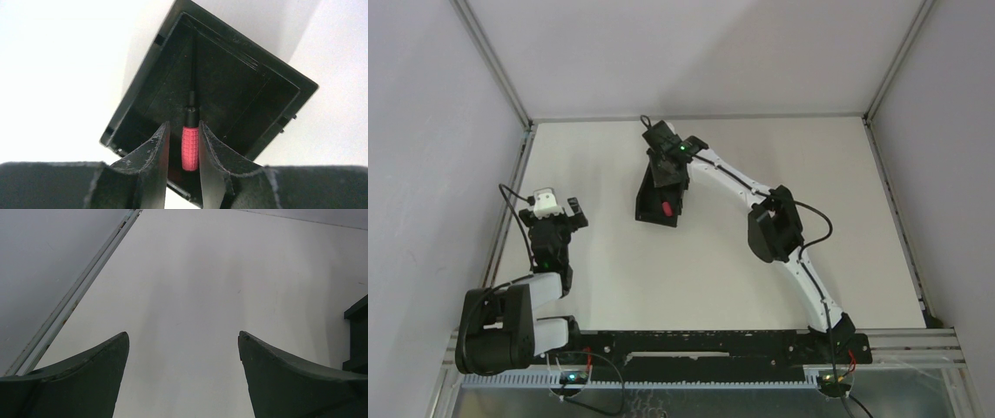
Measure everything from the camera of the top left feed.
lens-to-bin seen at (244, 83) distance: 206 mm
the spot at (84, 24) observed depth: 222 mm
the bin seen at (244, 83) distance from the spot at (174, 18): 109 mm
